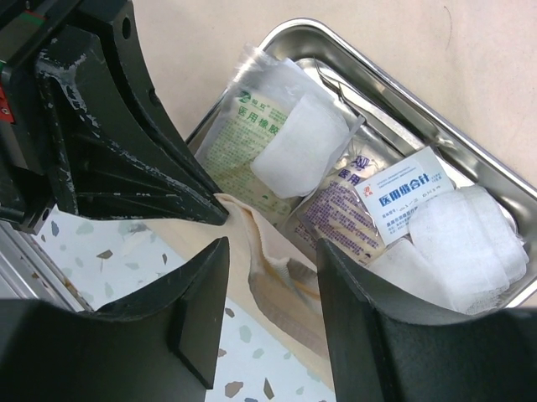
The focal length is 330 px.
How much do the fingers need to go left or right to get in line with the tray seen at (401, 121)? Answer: right by 9.8 cm
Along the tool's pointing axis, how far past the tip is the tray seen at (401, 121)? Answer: 13.0 cm
